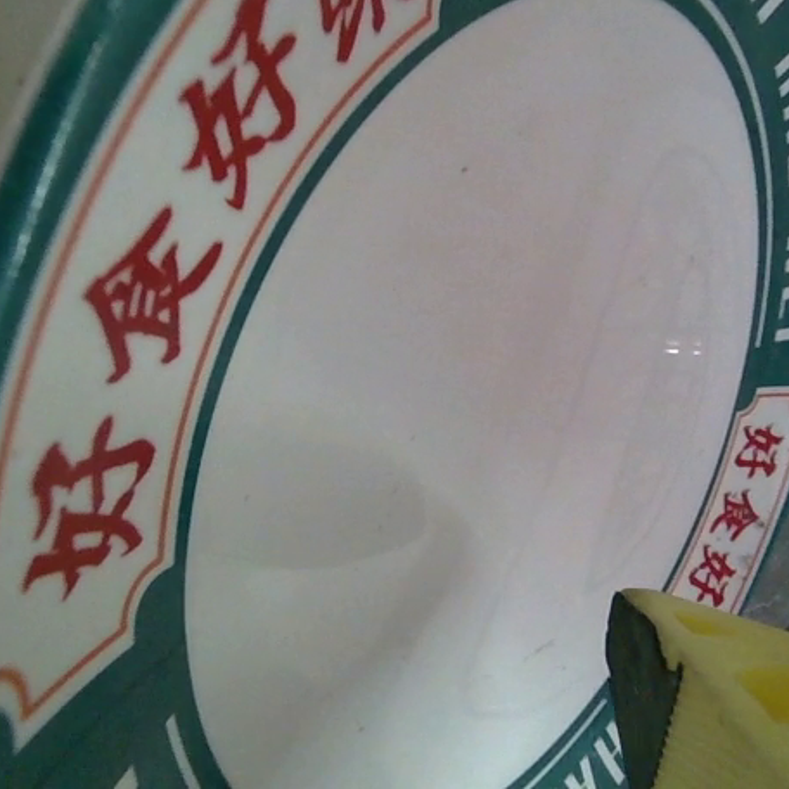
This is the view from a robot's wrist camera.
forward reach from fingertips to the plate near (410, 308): 31mm
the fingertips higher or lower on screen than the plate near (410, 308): lower
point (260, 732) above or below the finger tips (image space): below
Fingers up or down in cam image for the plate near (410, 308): up
